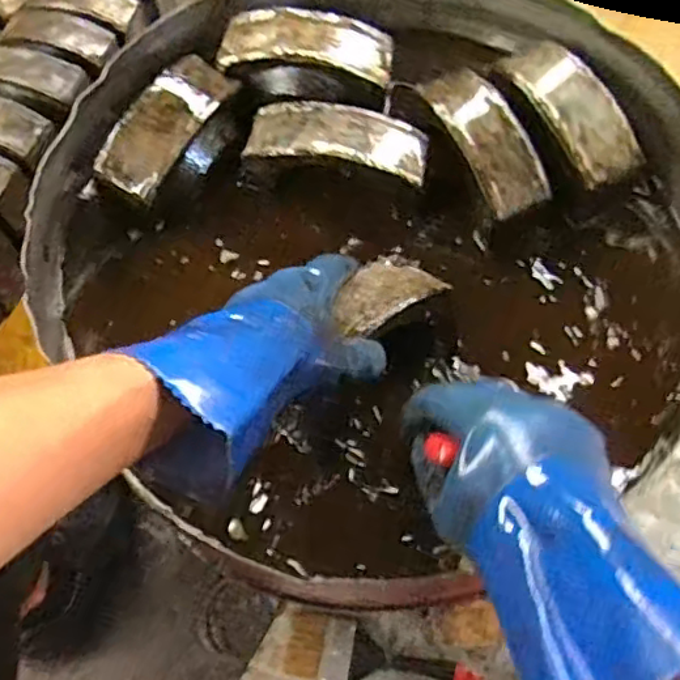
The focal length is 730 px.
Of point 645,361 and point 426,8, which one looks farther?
point 426,8

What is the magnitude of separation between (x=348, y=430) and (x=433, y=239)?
200mm

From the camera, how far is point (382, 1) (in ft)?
2.40

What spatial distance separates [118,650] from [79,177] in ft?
1.72

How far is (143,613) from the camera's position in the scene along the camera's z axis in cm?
83.7

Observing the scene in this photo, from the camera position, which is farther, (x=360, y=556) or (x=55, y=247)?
(x=55, y=247)

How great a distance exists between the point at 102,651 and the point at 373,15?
2.460 feet

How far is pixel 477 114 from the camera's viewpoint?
65.5cm

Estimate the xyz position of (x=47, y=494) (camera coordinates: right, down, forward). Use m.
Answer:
(-0.138, 0.073, 0.345)

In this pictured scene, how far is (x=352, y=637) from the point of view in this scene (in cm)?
79.4

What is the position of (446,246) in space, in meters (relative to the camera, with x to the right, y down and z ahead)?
(0.098, -0.086, 0.671)

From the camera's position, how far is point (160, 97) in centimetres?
64.0

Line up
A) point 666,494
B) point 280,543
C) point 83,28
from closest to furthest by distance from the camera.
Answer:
point 280,543, point 666,494, point 83,28

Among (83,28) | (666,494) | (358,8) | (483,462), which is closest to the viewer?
(483,462)

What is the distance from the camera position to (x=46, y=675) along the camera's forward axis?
812mm

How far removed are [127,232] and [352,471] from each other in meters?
0.30

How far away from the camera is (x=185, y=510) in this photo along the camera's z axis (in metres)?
0.56

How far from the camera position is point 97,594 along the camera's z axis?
0.84 m

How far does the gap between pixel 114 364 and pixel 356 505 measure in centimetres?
26.7

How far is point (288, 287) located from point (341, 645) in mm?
474

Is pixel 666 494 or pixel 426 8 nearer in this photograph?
pixel 426 8

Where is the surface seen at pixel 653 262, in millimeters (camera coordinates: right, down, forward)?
(288, -71, 670)

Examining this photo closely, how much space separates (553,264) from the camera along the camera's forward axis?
67.1cm
